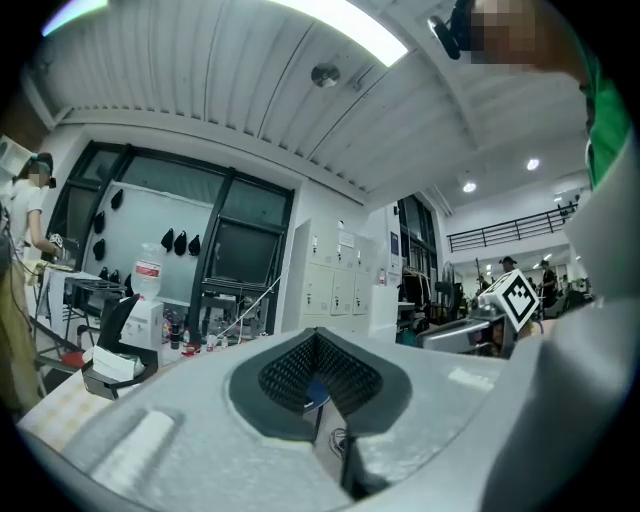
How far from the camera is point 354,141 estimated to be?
63.55 inches

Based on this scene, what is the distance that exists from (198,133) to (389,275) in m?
3.745

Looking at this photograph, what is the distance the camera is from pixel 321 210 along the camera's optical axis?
213.8cm

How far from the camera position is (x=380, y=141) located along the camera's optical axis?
60.73 inches

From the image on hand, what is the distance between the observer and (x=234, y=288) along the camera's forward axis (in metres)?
1.615

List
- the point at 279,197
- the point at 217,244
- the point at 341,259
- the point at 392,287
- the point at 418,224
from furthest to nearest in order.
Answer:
the point at 418,224
the point at 279,197
the point at 392,287
the point at 217,244
the point at 341,259

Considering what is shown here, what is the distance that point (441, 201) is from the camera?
530.5 cm

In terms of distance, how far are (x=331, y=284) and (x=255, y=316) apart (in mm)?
1234

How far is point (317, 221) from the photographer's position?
4.858 ft

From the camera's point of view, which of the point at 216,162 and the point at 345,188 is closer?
the point at 216,162

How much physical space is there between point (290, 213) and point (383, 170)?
155.5cm

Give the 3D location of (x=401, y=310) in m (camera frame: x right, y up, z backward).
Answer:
(1.717, -1.177, -2.731)

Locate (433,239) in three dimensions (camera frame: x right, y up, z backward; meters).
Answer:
(4.911, 0.567, -5.440)

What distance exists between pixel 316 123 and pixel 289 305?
204.8 cm

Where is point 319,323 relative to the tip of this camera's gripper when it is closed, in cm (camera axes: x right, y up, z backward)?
(1.3, -59.8, -120.2)

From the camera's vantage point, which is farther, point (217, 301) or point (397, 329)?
point (397, 329)

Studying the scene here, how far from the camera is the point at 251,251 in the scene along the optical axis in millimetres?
1947

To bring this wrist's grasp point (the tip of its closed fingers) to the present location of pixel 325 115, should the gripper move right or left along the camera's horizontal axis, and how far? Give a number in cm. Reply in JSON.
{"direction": "right", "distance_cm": 8.4}

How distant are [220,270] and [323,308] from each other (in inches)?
56.03

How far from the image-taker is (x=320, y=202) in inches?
84.90

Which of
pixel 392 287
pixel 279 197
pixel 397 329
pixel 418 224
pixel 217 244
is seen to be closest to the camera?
pixel 217 244

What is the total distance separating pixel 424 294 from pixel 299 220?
3.085m

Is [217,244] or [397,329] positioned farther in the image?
[397,329]

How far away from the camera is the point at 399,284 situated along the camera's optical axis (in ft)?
9.439

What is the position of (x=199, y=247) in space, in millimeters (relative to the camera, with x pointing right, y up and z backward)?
(-1374, 63, -1503)

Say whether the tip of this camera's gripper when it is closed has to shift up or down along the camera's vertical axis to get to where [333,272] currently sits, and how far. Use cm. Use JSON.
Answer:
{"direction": "down", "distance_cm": 14.1}

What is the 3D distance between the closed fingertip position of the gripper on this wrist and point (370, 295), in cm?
175.8
